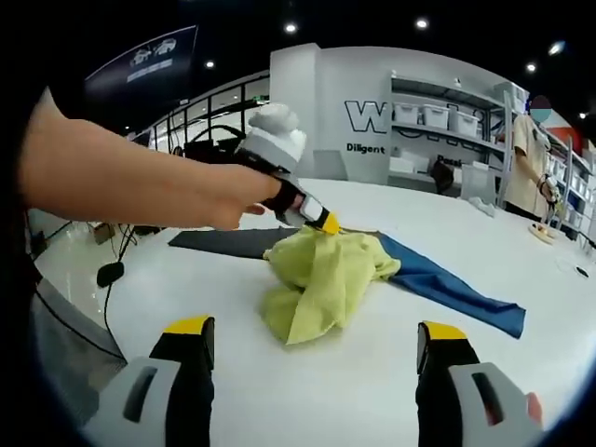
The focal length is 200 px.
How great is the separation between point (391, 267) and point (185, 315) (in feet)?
1.17

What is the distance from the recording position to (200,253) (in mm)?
416

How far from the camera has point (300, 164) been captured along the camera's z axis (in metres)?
2.54

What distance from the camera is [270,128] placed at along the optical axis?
0.611 ft

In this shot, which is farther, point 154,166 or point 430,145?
point 430,145

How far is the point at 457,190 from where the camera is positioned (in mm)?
1601

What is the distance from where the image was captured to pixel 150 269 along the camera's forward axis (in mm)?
345

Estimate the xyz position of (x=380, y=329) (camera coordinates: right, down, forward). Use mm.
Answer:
(97, 131, 236)

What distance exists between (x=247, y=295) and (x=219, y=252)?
168 millimetres

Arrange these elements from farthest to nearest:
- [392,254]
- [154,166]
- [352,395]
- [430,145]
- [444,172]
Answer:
[430,145] > [444,172] > [392,254] > [352,395] > [154,166]

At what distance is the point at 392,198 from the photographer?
80.1 cm

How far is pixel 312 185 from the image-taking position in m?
1.00

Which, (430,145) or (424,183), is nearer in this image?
(424,183)

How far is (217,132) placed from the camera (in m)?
3.54

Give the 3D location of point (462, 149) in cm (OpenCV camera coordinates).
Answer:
(206.1, -114.2, 188.1)

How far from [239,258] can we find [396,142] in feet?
8.39

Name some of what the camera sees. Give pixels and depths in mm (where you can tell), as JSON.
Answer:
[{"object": "person", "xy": [540, 148]}, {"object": "dark sleeve", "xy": [227, 241], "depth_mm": 460}, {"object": "garment", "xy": [326, 275], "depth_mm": 268}, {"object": "white table", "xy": [278, 391], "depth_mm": 160}, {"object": "blue sleeve", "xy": [456, 294], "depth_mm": 263}]

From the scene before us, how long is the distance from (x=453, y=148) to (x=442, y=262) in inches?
100.89
